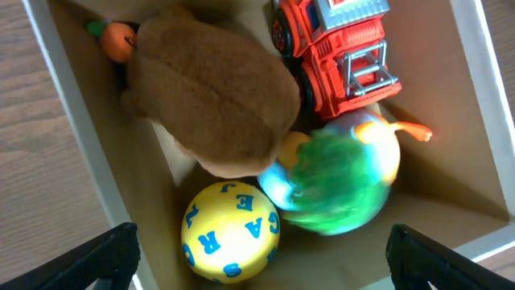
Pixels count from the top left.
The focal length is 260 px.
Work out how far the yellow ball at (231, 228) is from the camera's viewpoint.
14.6 cm
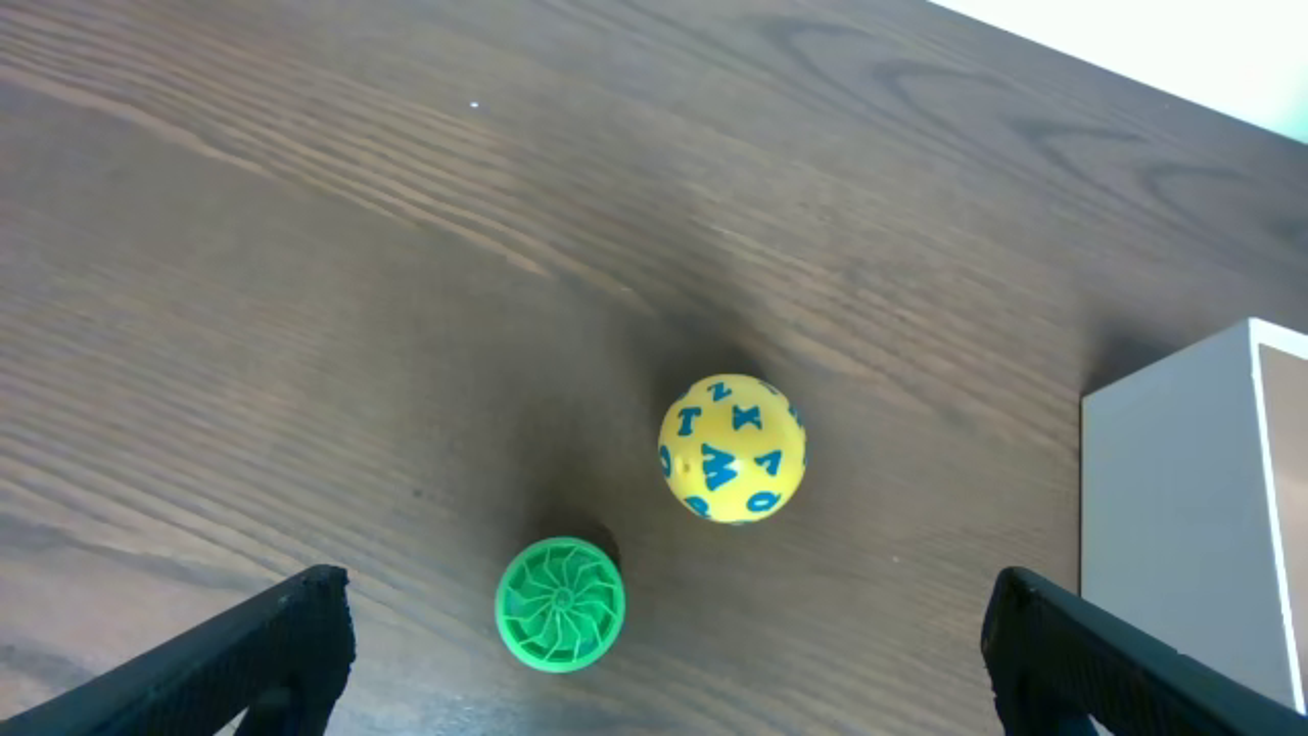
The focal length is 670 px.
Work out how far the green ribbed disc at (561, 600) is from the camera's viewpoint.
26.3 cm
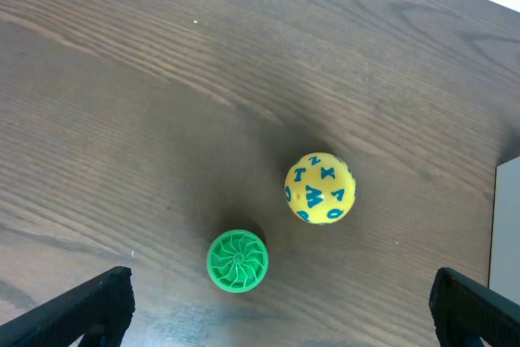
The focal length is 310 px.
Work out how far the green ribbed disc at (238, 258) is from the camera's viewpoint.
26.1 cm
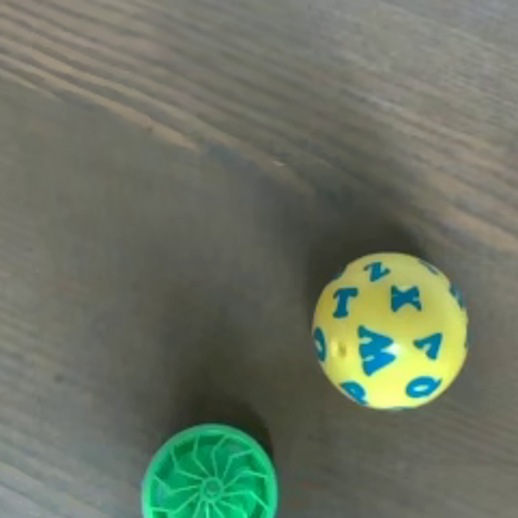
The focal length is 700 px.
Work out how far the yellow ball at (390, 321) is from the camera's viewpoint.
26.4 cm
